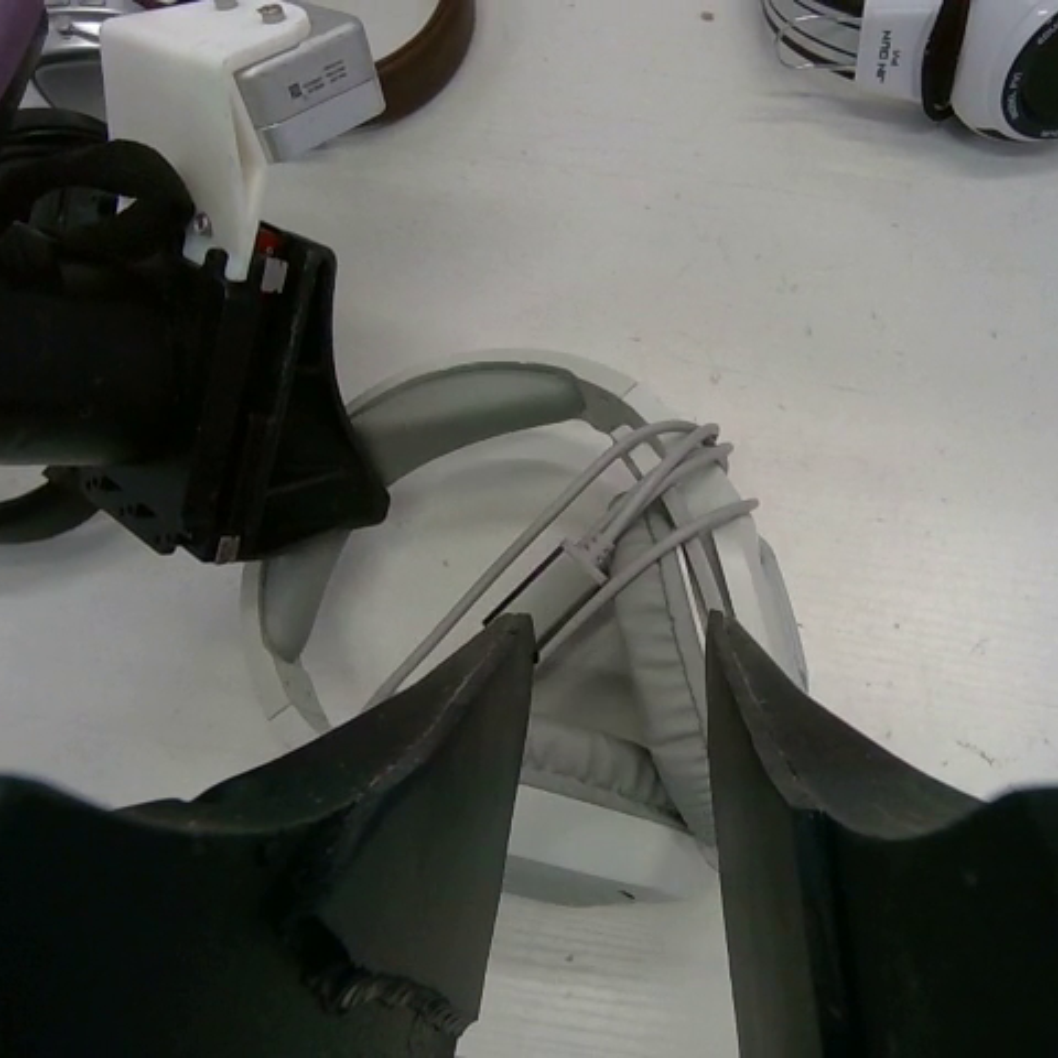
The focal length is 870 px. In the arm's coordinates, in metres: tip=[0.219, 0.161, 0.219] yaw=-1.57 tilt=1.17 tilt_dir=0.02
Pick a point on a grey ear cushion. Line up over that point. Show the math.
Grey ear cushion: pixel (660, 640)
Spot straight below the gripper: (650, 696)
Offset right in the image ≈ 0.003 m
Offset up in the image ≈ 0.015 m
Image right, in the arm's axes = (cos(yaw), sin(yaw)) = (cos(-1.57), sin(-1.57)) = (0.001, -1.000)
Image up, in the arm's axes = (-sin(yaw), cos(yaw)) = (1.000, 0.001)
Move = offset right * image right + offset up * image up = 0.003 * (0.001, -1.000) + 0.015 * (1.000, 0.001) = (0.015, -0.003) m
Target = tip + move = (0.219, 0.161) + (0.015, -0.003) = (0.234, 0.158) m
Distance to move = sqrt(0.015^2 + (-0.003)^2) = 0.015 m
Lined up before moving (within 0.02 m)? 0.015 < 0.02, so yes
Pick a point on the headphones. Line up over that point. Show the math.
Headphones: pixel (1017, 67)
Spot straight below the gripper: (650, 696)
Offset right in the image ≈ 0.143 m
Offset up in the image ≈ 0.254 m
Image right, in the arm's axes = (cos(yaw), sin(yaw)) = (cos(-1.57), sin(-1.57)) = (0.001, -1.000)
Image up, in the arm's axes = (-sin(yaw), cos(yaw)) = (1.000, 0.001)
Move = offset right * image right + offset up * image up = 0.143 * (0.001, -1.000) + 0.254 * (1.000, 0.001) = (0.254, -0.143) m
Target = tip + move = (0.219, 0.161) + (0.254, -0.143) = (0.473, 0.018) m
Distance to move = sqrt(0.254^2 + (-0.143)^2) = 0.291 m
Lined up before moving (within 0.02 m)? 0.291 >= 0.02, so no
